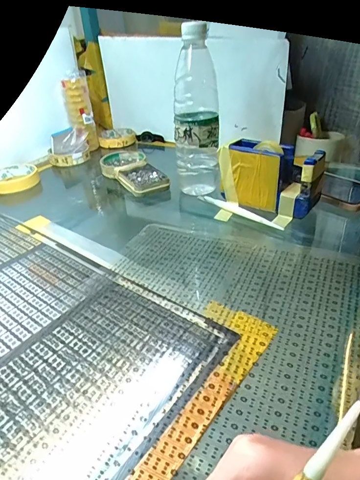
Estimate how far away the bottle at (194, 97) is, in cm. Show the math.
Opposite edges: (197, 20), (196, 196)
Physical size ~ 24.9 cm
Size in pixels = sqrt((197 - 196)**2 + (196 - 20)**2) = 176 px
Focal length ~ 350 px
Depth = focal length * physical size / size in pixels = 350 * 24.9 / 176 = 49.5 cm
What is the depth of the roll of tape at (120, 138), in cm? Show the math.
Opposite edges: (98, 140), (136, 137)
Physical size ~ 8.7 cm
Size in pixels = sqrt((136 - 98)**2 + (140 - 137)**2) = 38 px
Depth = focal length * physical size / size in pixels = 350 * 8.7 / 38 = 80.1 cm
